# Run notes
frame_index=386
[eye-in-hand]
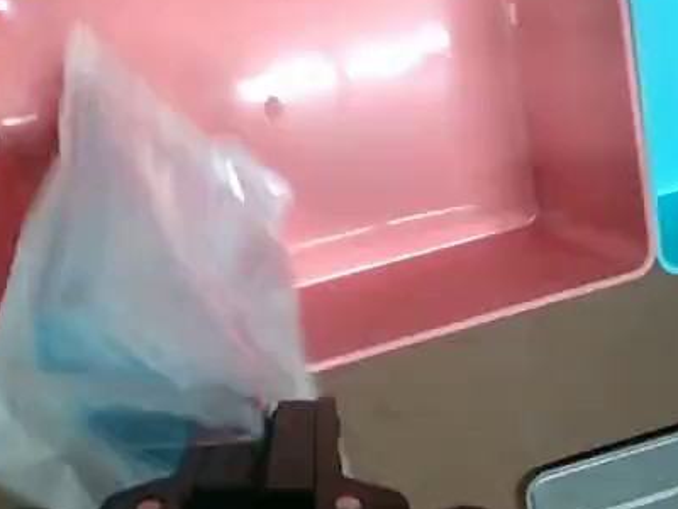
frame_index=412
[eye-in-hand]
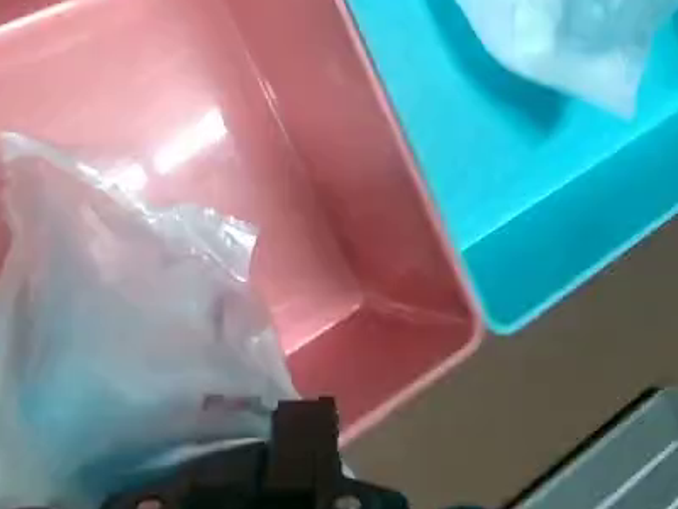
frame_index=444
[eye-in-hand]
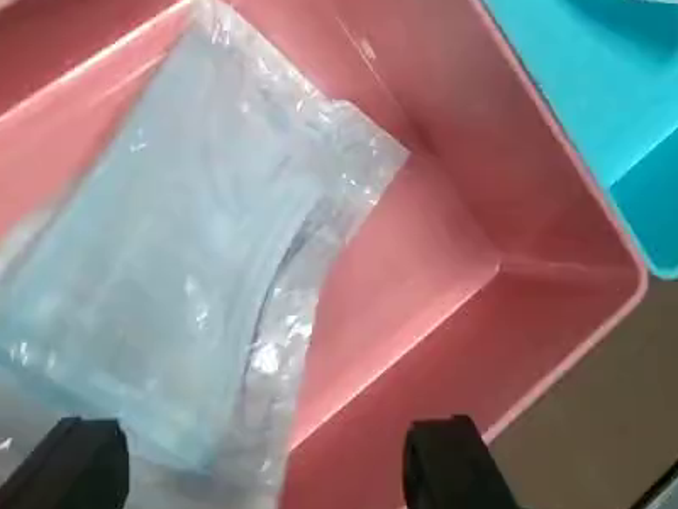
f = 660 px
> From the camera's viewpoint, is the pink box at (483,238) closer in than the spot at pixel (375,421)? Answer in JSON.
{"value": false}
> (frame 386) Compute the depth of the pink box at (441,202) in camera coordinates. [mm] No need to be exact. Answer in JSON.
{"value_mm": 409}
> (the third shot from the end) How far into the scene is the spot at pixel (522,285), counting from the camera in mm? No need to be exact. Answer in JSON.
{"value_mm": 342}
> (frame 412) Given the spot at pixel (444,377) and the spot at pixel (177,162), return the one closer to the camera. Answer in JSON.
{"value": "spot at pixel (177,162)"}
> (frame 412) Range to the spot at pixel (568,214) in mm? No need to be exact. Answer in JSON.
{"value_mm": 443}
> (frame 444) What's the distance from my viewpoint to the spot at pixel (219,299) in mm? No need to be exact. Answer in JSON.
{"value_mm": 310}
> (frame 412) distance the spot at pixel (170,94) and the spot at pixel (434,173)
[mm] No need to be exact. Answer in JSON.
{"value_mm": 177}
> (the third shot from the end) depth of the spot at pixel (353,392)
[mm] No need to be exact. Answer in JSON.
{"value_mm": 427}
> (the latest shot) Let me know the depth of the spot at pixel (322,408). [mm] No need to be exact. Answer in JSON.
{"value_mm": 351}
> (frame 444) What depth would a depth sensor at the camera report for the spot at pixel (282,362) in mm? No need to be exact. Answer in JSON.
{"value_mm": 336}
